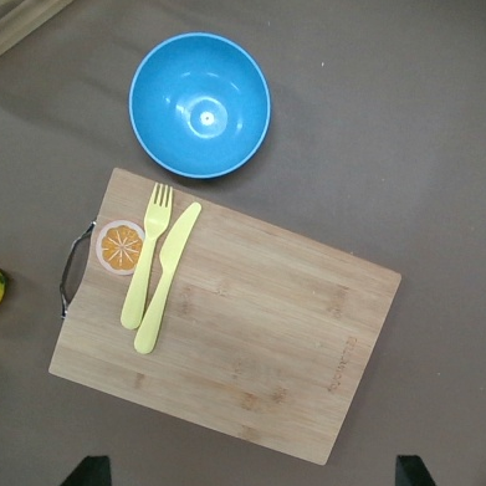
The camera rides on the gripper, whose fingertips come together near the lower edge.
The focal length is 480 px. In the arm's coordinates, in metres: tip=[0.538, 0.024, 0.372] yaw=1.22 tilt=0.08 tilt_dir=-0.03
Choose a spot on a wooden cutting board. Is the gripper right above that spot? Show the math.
Wooden cutting board: at (276, 315)
Where the gripper would land: (266, 285)
Gap right in the image ≈ 0.010 m
Gap up in the image ≈ -0.034 m
Image right, in the arm's axes = (cos(yaw), sin(yaw)) = (cos(1.22), sin(1.22)) = (0.344, 0.939)
Image up, in the arm's axes = (-sin(yaw), cos(yaw)) = (-0.939, 0.344)
Move = gap right * image right + gap up * image up = 0.010 * (0.344, 0.939) + (-0.034) * (-0.939, 0.344) = (0.035, -0.002) m
Target = tip + move = (0.538, 0.024) + (0.035, -0.002) = (0.573, 0.022) m
Distance to move = sqrt(0.035^2 + (-0.002)^2) = 0.035 m
Lined up (within 0.02 m)? 0.035 >= 0.02, so no
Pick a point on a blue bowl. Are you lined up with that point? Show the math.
Blue bowl: at (199, 95)
Where the gripper would land: (266, 285)
Gap right in the image ≈ -0.064 m
Gap up in the image ≈ 0.201 m
Image right, in the arm's axes = (cos(yaw), sin(yaw)) = (cos(1.22), sin(1.22)) = (0.344, 0.939)
Image up, in the arm's axes = (-sin(yaw), cos(yaw)) = (-0.939, 0.344)
Move = gap right * image right + gap up * image up = -0.064 * (0.344, 0.939) + 0.201 * (-0.939, 0.344) = (-0.211, 0.009) m
Target = tip + move = (0.538, 0.024) + (-0.211, 0.009) = (0.327, 0.033) m
Distance to move = sqrt((-0.211)^2 + 0.009^2) = 0.211 m
Lined up (within 0.02 m)? 0.211 >= 0.02, so no
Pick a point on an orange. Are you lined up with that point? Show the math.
Orange: at (119, 244)
Where the gripper would land: (266, 285)
Gap right in the image ≈ -0.155 m
Gap up in the image ≈ 0.049 m
Image right, in the arm's axes = (cos(yaw), sin(yaw)) = (cos(1.22), sin(1.22)) = (0.344, 0.939)
Image up, in the arm's axes = (-sin(yaw), cos(yaw)) = (-0.939, 0.344)
Move = gap right * image right + gap up * image up = -0.155 * (0.344, 0.939) + 0.049 * (-0.939, 0.344) = (-0.099, -0.129) m
Target = tip + move = (0.538, 0.024) + (-0.099, -0.129) = (0.439, -0.105) m
Distance to move = sqrt((-0.099)^2 + (-0.129)^2) = 0.163 m
Lined up (within 0.02 m)? 0.163 >= 0.02, so no
